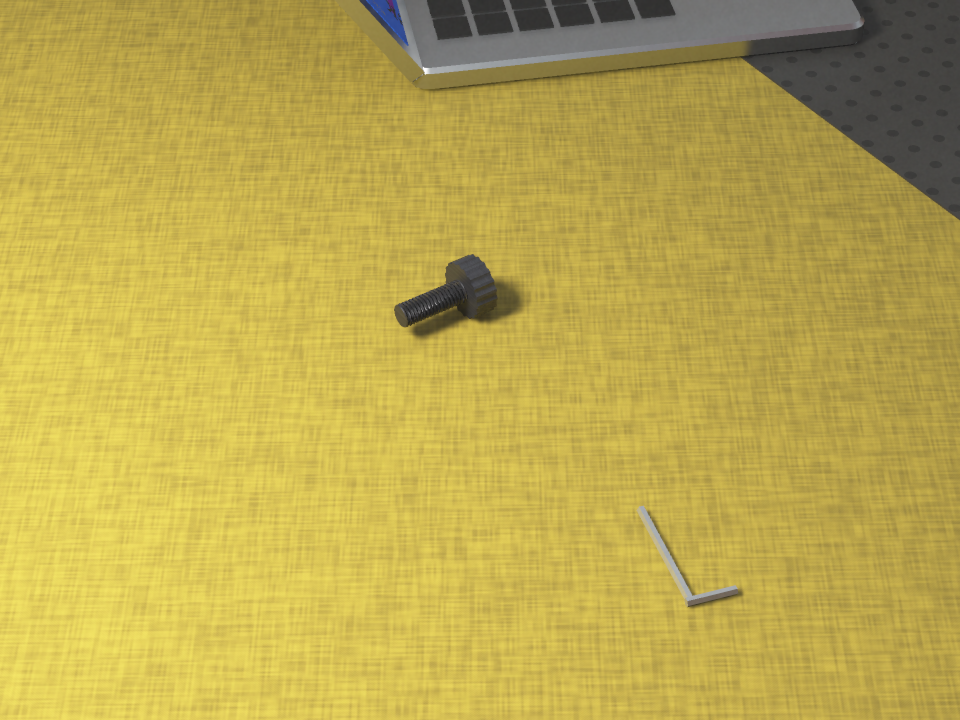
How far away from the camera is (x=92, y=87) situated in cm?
104.9

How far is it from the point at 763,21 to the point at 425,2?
0.157 metres

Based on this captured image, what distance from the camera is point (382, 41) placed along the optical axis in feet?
3.341

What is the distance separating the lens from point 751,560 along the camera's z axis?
814 millimetres

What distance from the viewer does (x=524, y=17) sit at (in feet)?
3.488

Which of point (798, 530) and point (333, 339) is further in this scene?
point (333, 339)

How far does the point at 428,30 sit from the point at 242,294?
0.626ft

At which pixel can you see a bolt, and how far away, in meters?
[457,292], 0.908 meters

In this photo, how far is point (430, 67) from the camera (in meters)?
1.034

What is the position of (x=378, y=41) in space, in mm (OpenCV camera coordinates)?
(-45, -141, 1018)

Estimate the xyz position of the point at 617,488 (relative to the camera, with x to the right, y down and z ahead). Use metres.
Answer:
(0.050, 0.047, 0.843)

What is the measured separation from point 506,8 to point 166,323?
0.253 meters

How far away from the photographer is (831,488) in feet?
2.760

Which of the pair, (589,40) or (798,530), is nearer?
(798,530)

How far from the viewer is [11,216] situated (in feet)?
3.199

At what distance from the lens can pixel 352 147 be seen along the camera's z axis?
101.0 cm

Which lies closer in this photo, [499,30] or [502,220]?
[502,220]

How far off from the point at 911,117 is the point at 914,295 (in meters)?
0.125
